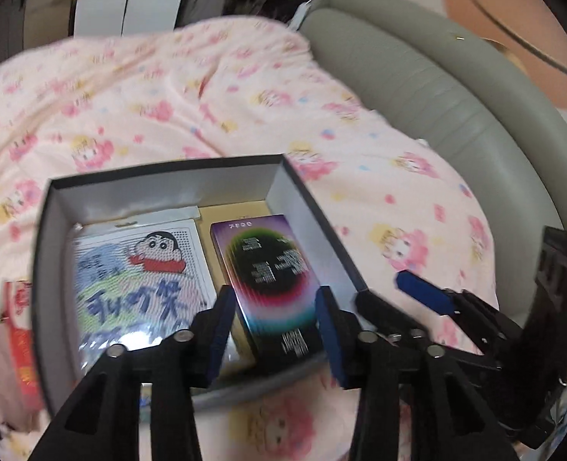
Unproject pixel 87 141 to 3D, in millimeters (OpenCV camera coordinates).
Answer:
(-343, -161, 288)

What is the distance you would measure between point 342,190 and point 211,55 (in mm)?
620

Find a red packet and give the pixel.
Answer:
(22,327)

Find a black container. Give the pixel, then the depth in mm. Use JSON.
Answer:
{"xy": [160, 174], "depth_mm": 232}

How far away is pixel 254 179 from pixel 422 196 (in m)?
0.284

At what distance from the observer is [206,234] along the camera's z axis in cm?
28.4

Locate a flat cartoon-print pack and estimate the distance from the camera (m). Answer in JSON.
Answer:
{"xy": [140, 281], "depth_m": 0.204}

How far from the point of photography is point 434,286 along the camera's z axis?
0.154 metres

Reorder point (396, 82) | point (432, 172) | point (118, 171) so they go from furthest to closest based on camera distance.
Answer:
1. point (396, 82)
2. point (432, 172)
3. point (118, 171)

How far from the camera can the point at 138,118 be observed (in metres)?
0.358

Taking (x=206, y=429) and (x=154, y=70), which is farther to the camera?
(x=154, y=70)

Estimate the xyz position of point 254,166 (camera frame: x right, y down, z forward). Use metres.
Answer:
(-0.037, -0.081, 0.293)

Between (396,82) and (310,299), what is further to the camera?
(396,82)

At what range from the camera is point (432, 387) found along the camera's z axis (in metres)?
0.045

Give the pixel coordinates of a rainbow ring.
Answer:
[275, 281]

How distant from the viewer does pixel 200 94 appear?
0.448 meters

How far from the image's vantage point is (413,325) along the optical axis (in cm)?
10.7

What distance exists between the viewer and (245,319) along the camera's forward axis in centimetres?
22.6

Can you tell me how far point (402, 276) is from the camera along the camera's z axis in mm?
176

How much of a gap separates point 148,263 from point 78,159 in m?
0.252

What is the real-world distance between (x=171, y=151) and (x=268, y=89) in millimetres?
300
